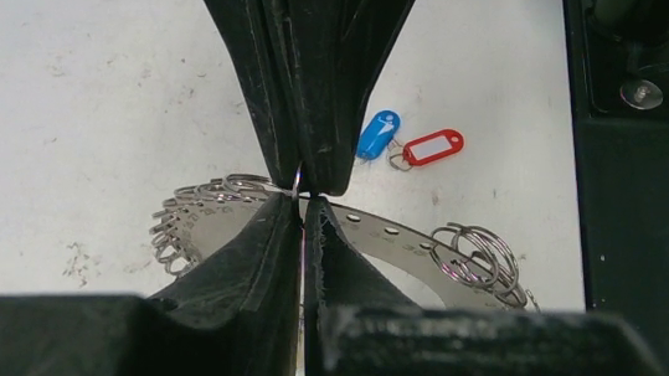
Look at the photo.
the red tag at (441,144) L/R:
Right.
the blue tag at (382,125) lateral displacement:
2.1 inches right.
the red tag at (441,144) range from camera:
16.2 inches.
the blue tag at (382,125) camera range:
16.7 inches.
